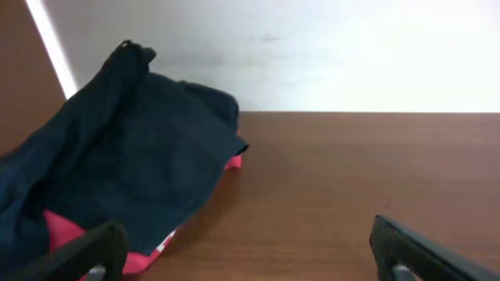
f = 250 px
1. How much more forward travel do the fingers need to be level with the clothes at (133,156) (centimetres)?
About 20.3 centimetres along the axis.
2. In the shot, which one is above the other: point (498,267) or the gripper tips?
The gripper tips appear above point (498,267) in the shot.
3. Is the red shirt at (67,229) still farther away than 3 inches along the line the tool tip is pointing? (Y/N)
Y
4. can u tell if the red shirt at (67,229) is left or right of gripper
The red shirt at (67,229)? left.
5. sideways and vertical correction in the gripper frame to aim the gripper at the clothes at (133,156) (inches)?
It's 5.7 inches to the left and 3.3 inches down.
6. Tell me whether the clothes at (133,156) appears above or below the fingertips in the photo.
In the photo, the clothes at (133,156) is above the fingertips.
